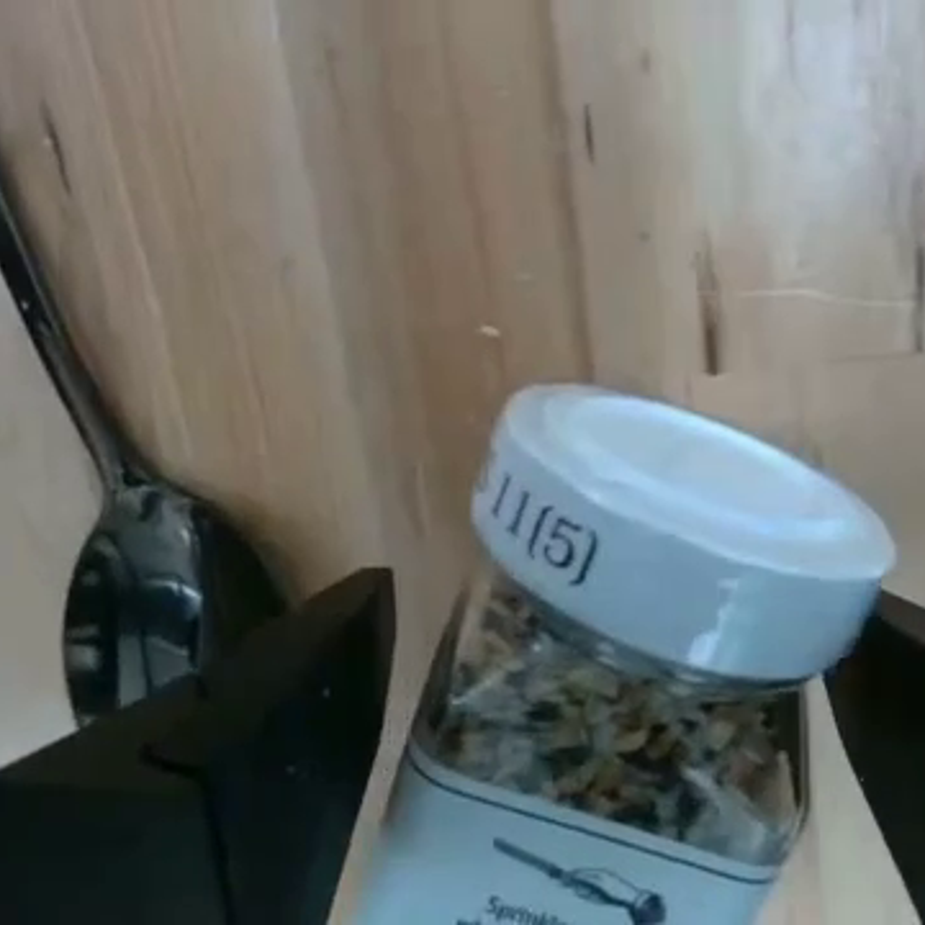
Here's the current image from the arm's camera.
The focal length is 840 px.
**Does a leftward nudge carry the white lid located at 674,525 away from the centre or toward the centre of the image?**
toward the centre

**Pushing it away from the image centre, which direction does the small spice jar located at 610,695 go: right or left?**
right

